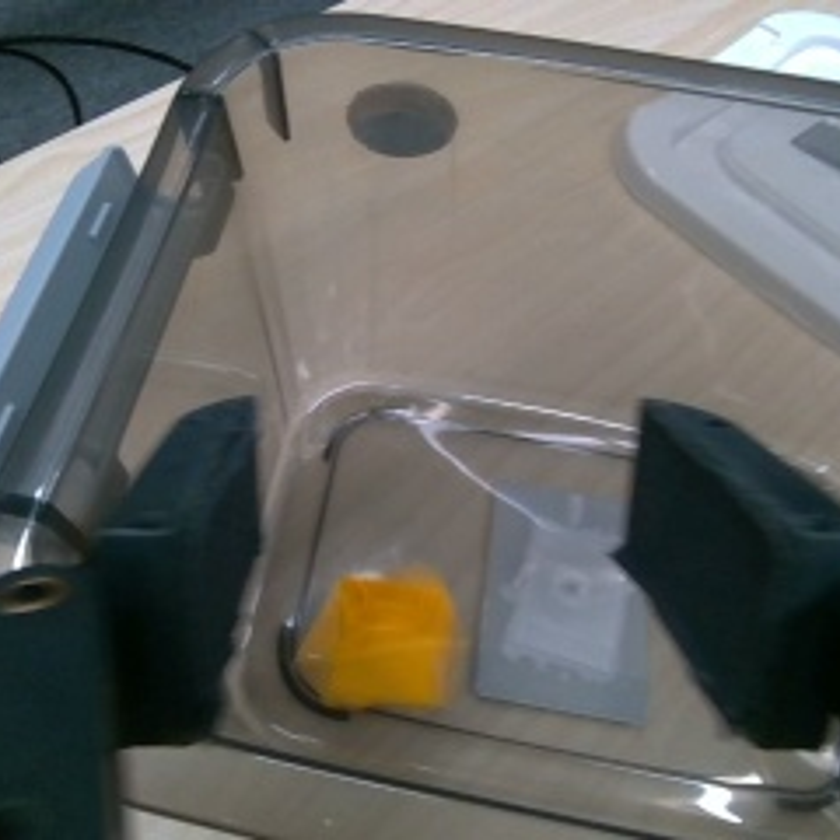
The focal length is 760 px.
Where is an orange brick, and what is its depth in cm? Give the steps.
Location: (393, 638)
Edge pixels: (378, 575), (378, 708)
Size in pixels = 708 - 575 = 133 px
Actual size ≈ 3.8 cm
Depth = focal length * actual size / size in pixels = 760 * 3.8 / 133 = 21.7 cm
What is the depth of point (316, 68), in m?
0.173
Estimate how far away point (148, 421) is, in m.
0.152
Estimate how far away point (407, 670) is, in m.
0.219
